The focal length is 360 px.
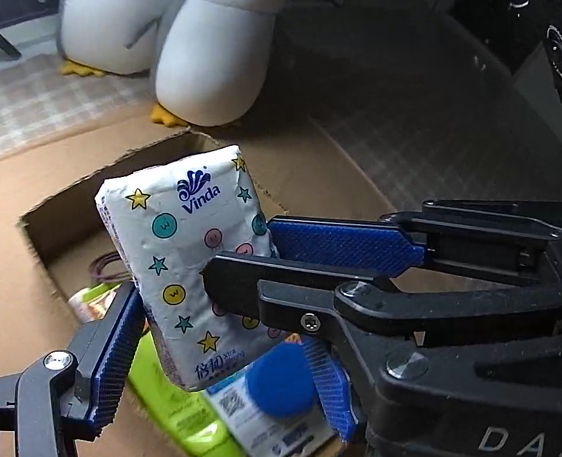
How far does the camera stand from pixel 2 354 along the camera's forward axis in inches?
8.47

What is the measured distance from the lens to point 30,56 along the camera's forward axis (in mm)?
366

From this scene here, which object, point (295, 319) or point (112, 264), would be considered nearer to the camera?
point (295, 319)

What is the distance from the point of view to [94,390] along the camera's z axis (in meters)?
0.07

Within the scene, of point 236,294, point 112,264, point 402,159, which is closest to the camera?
point 236,294

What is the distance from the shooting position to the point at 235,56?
330 millimetres

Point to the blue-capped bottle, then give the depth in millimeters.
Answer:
(281, 388), 226 millimeters

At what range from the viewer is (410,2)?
1111 mm

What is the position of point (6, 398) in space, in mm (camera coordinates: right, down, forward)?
(-58, 40, 57)

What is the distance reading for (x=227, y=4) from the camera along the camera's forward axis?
0.29 m

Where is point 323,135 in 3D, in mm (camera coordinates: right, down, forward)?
(60, -126, 486)

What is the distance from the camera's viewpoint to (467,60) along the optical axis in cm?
101.7

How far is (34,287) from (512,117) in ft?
3.97

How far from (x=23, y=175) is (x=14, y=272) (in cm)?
10.6

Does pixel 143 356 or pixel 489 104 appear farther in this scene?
pixel 489 104

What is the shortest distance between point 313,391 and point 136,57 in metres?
0.41

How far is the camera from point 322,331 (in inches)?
3.29

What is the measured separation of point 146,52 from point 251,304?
0.39m
